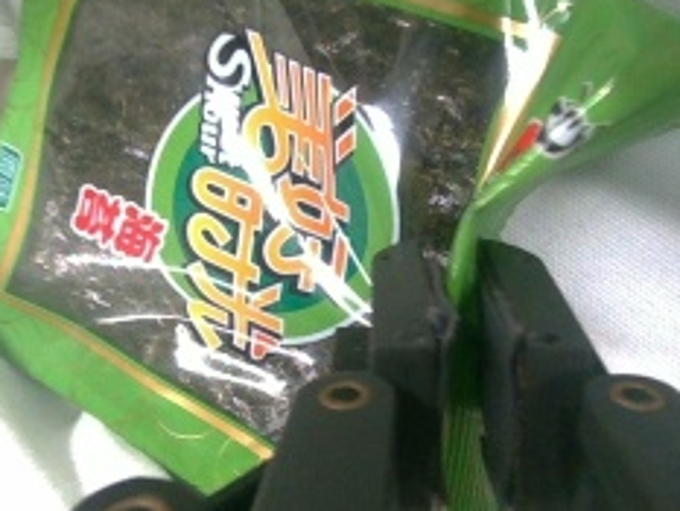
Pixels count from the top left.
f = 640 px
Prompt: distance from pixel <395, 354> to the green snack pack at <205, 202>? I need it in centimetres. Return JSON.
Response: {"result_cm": 4}

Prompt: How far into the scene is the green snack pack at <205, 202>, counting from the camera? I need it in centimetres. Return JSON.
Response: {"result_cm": 10}

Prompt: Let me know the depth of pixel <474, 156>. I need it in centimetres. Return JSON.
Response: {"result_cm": 9}

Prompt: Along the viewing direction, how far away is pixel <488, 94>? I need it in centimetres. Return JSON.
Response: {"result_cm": 8}

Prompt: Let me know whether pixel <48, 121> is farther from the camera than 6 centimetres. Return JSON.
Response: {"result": true}

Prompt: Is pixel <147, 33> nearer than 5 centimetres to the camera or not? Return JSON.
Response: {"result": false}

